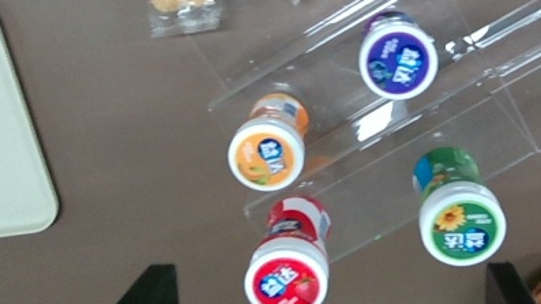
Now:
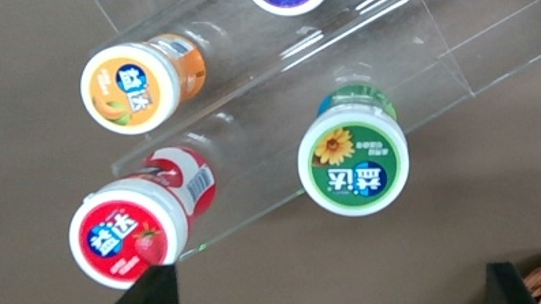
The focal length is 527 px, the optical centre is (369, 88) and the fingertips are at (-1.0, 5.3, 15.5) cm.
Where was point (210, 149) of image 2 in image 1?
[325, 196]
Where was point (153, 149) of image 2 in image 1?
[279, 197]
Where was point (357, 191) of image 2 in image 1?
[466, 249]
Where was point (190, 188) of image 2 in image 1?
[321, 236]
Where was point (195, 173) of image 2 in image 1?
[319, 220]
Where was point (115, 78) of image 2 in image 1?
[257, 149]
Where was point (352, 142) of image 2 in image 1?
[464, 214]
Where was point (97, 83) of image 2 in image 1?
[242, 153]
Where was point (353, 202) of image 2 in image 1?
[462, 256]
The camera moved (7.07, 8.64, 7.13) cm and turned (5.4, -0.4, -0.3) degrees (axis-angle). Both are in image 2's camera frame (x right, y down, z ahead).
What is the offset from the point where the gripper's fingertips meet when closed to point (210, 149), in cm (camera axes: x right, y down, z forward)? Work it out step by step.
In image 1: (325, 196)
Lens distortion: small
Corrected for the turn = (325, 196) rotated by (-5.4, 0.4, 0.3) degrees = (327, 249)
Parallax in x = 327 - 210 = 117 px
Pixels from centre = 327 - 369 = -42 px
Depth = (focal length · move right - pixels from centre · move ahead) / parallax = (527 · 7.07 - (-42) · 7.13) / 117 = (3725.89 - (-299.46)) / 117 = 4025.35 / 117 = 34.4 cm
Right of the camera = (x - centre x) · depth / focal length = (210 - 369) · 34.4 / 527 = -10.4 cm
Down from the camera = (y - centre y) · depth / focal length = (149 - 88) · 34.4 / 527 = 4.0 cm
Offset = (right, down, depth) - fingertips = (-10.4, 4.0, 34.4) - (-1.0, 5.3, 15.5) = (-9.4, -1.3, 18.9) cm
Between the fingers? no
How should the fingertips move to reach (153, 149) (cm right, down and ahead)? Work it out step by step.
In image 1: (279, 197)
Lens distortion: small
Corrected for the turn = (279, 197) rotated by (-5.4, 0.4, 0.3) degrees = (280, 249)
Parallax in x = 280 - 153 = 127 px
Pixels from centre = 280 - 369 = -89 px
Depth = (focal length · move right - pixels from centre · move ahead) / parallax = (527 · 7.07 - (-89) · 7.13) / 127 = (3725.89 - (-634.57)) / 127 = 4360.46 / 127 = 34.3 cm
Right of the camera = (x - centre x) · depth / focal length = (153 - 369) · 34.3 / 527 = -14.1 cm
Down from the camera = (y - centre y) · depth / focal length = (149 - 88) · 34.3 / 527 = 4.0 cm
Offset = (right, down, depth) - fingertips = (-14.1, 4.0, 34.3) - (-1.0, 5.3, 15.5) = (-13.1, -1.3, 18.8) cm
Between the fingers? no
